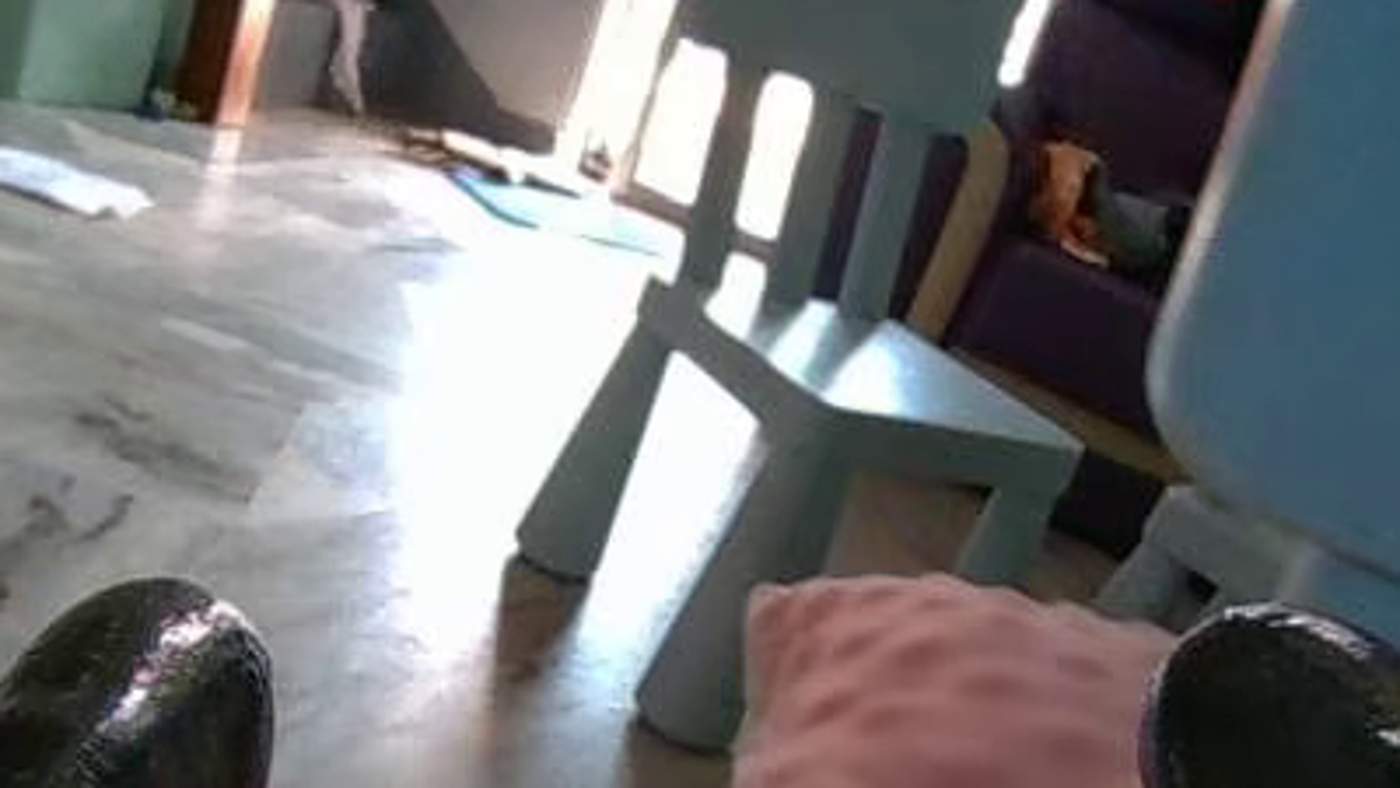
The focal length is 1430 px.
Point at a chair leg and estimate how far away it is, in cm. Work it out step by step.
Pixel: (575, 509)
Endpoints: (547, 568), (661, 339)
Apparent size = √((661 - 547)² + (568 - 339)²) = 256 px
Actual size ≈ 23.0 cm
Depth = focal length · actual size / apparent size = 1430 · 23.0 / 256 = 128.5 cm
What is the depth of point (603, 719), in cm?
109.3
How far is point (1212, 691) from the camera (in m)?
0.095
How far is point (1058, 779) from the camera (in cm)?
21.3
